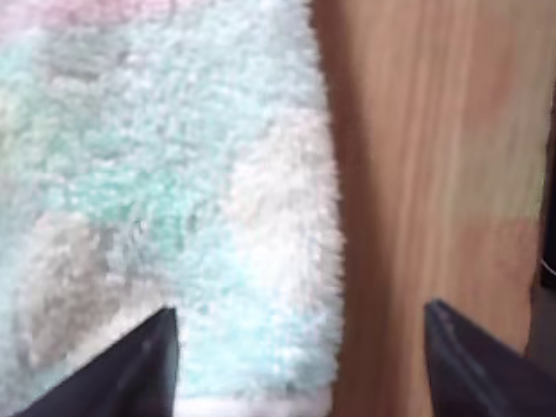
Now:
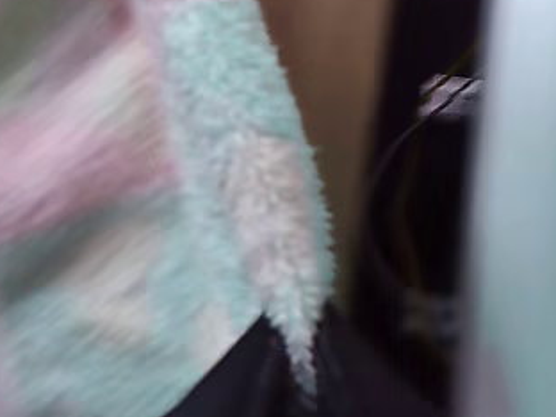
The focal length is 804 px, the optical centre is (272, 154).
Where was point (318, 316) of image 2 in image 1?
on the gripper
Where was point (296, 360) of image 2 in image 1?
on the gripper
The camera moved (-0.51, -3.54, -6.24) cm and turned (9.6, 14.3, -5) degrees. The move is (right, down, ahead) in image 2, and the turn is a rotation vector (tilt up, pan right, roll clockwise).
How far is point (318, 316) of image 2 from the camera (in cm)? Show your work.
Match in image 1: it moves with the camera, so can't triangulate
Depth by eye ≈ 12.1 cm
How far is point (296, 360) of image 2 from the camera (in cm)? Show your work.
Match in image 1: it moves with the camera, so can't triangulate
Depth by eye ≈ 11.6 cm
